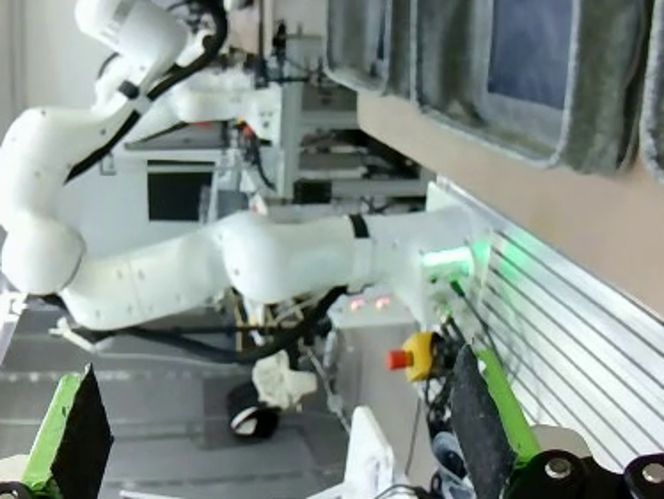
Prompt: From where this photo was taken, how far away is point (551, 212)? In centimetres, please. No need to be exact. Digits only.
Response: 59

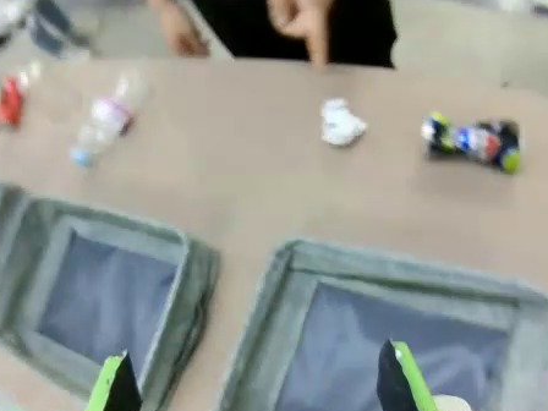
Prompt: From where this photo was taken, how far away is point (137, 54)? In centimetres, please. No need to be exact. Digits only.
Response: 209

